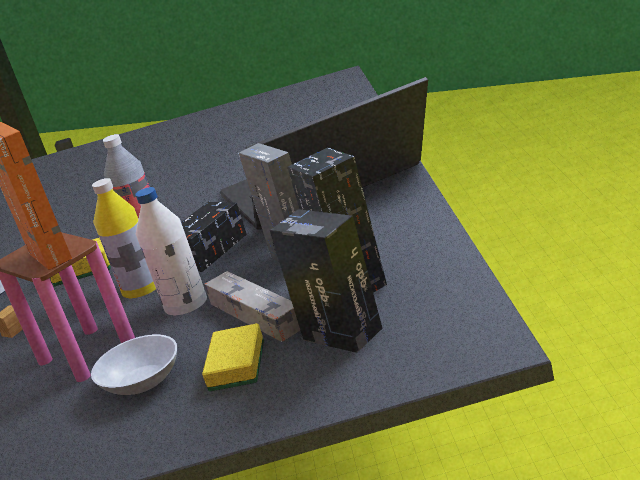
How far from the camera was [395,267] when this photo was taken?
1.461 meters

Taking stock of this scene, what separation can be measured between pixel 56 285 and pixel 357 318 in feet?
2.219

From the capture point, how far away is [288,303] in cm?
136.5

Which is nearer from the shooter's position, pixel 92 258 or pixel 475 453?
pixel 92 258

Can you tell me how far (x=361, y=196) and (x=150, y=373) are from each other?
384 millimetres

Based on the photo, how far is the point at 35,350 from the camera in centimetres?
145.7

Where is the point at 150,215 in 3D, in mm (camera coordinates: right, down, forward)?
(-251, -36, 1444)

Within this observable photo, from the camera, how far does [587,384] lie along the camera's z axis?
91.45 inches

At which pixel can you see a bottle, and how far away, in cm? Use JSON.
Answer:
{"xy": [168, 256], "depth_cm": 145.7}

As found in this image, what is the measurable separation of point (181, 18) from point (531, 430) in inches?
126.54

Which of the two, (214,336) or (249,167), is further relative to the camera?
(249,167)

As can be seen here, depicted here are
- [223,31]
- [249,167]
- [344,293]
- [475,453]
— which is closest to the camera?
[344,293]

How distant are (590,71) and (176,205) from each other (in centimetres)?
272.6

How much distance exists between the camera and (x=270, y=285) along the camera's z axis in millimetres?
1511

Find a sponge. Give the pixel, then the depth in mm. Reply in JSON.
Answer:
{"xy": [233, 357], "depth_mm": 1291}

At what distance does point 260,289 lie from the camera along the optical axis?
1.424 metres

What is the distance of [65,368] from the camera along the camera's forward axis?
144.2 centimetres

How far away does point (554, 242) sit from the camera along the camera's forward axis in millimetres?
2965

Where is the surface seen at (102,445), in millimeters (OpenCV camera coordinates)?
(-277, 262, 1239)
